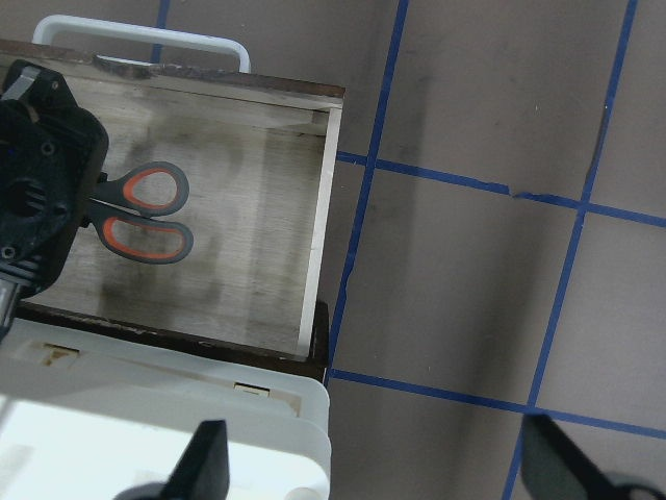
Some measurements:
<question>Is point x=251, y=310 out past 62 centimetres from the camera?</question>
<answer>No</answer>
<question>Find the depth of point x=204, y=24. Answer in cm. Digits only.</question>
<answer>50</answer>
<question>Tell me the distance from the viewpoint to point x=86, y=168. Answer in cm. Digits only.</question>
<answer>26</answer>
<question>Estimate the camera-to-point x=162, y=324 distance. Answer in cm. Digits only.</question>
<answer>41</answer>
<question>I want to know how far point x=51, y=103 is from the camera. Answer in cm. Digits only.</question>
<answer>26</answer>
